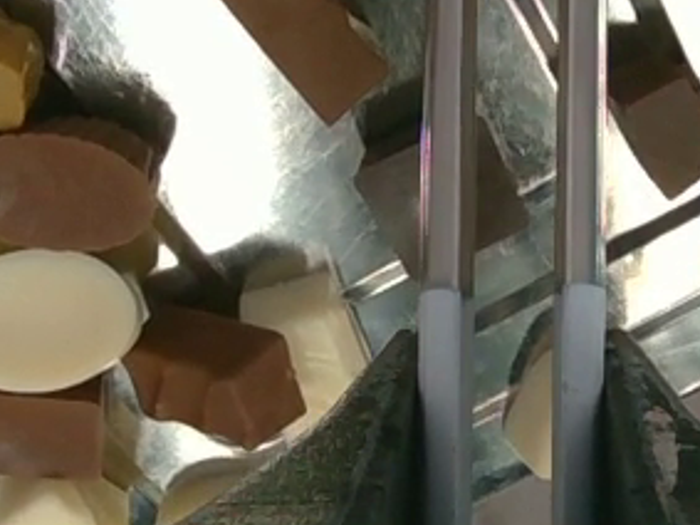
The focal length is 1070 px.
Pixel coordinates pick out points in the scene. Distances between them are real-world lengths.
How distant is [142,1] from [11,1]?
0.023m

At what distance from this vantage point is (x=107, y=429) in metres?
0.244

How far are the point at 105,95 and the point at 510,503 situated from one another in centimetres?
13.3

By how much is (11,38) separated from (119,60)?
0.023 metres

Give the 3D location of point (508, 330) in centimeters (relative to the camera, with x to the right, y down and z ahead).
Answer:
(3.6, 1.5, 23.9)

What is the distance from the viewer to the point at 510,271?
0.232m

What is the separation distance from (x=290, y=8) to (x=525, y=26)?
5.0 centimetres

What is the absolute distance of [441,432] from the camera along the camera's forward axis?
116 mm

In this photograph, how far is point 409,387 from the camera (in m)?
0.115

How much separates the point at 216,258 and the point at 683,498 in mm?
161

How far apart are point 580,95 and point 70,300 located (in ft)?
0.419

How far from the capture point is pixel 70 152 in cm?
20.0

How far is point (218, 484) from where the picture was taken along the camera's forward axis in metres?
0.258

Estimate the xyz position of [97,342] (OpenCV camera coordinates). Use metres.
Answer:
(-0.048, 0.015, 0.219)

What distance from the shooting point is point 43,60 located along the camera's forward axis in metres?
0.203

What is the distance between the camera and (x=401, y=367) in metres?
0.121

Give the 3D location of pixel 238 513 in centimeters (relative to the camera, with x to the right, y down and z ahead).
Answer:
(-0.8, 1.9, 8.7)

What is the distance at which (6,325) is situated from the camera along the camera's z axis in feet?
0.718
